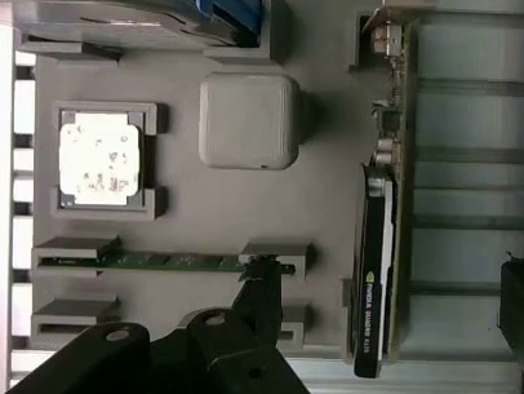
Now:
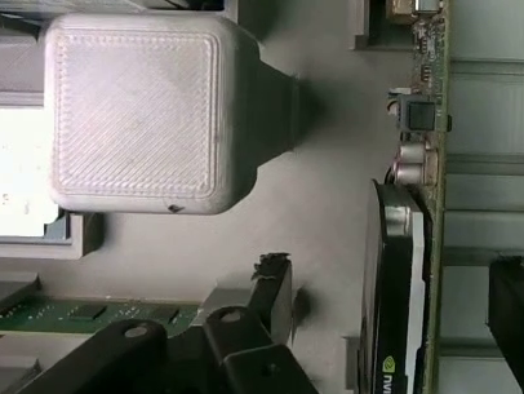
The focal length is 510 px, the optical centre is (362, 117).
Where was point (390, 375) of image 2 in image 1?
[370, 283]
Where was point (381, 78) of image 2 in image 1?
[368, 91]
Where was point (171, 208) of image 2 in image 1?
[262, 166]
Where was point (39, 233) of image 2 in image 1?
[123, 202]
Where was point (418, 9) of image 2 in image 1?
[389, 54]
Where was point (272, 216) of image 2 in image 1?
[289, 191]
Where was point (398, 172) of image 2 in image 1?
[377, 157]
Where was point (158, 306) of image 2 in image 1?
[207, 256]
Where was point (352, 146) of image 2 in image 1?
[347, 140]
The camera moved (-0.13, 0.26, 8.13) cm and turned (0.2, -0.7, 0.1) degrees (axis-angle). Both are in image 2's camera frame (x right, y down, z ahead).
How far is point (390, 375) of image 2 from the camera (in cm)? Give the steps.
Match in image 1: (370, 283)
Lens distortion: small
Corrected for the turn = (370, 283) rotated by (-0.2, 0.7, -0.1) degrees = (377, 285)
Shift in y = 285 - 375 = -90 px
Pixels from centre = 285 - 117 = 168 px
Depth = (focal length * move down - pixels from centre * move ahead) / shift = (510 * 0.26 - 168 * 8.13) / (-90) = (132.6 - 1365.84) / (-90) = -1233.24 / (-90) = 13.7 cm
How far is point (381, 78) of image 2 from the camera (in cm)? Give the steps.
Match in image 1: (368, 91)
Lens distortion: small
Corrected for the turn = (368, 91) rotated by (-0.2, 0.7, -0.1) degrees = (374, 93)
Shift in y = 93 - 78 = 15 px
Pixels from centre = 93 - 117 = -24 px
Depth = (focal length * move down - pixels from centre * move ahead) / shift = (510 * 0.26 - (-24) * 8.13) / 15 = (132.6 - (-195.12)) / 15 = 327.72 / 15 = 21.8 cm
